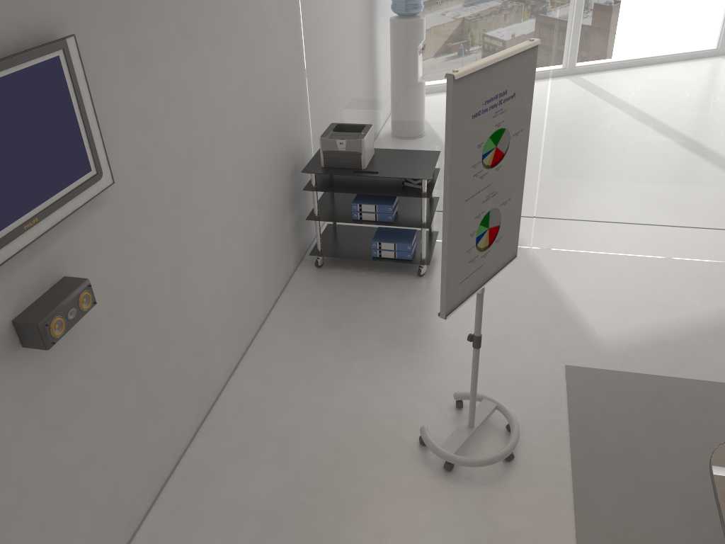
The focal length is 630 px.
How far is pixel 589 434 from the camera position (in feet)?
11.5

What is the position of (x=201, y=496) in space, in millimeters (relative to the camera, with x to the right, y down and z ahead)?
(-838, 1166, 3266)

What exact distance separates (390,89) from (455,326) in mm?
1916

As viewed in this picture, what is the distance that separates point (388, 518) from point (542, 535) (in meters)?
0.74

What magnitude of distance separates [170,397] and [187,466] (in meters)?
0.42

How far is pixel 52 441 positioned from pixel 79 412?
17 centimetres

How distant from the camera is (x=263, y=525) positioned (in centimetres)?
310

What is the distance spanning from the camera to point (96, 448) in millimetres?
2732

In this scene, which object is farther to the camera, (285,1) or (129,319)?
(285,1)

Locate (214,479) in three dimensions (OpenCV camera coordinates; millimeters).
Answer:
(-790, 1108, 3358)

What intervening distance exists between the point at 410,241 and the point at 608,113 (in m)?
1.73

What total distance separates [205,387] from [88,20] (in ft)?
6.92

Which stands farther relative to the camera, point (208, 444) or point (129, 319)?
point (208, 444)

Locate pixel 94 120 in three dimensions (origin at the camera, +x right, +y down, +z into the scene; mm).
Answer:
(-1047, -591, 2453)

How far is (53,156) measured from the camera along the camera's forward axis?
2.25 metres

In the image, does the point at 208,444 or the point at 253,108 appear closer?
the point at 208,444

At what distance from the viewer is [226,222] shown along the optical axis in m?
3.81

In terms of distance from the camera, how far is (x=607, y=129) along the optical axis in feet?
15.3

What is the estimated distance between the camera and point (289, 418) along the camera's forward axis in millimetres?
3722

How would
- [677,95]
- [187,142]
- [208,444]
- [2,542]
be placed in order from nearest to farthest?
[2,542]
[187,142]
[208,444]
[677,95]

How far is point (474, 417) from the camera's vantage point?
11.2 feet

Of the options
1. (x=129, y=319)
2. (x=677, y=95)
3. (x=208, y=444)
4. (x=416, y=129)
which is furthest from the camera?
(x=416, y=129)

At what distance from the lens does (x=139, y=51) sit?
2796 mm
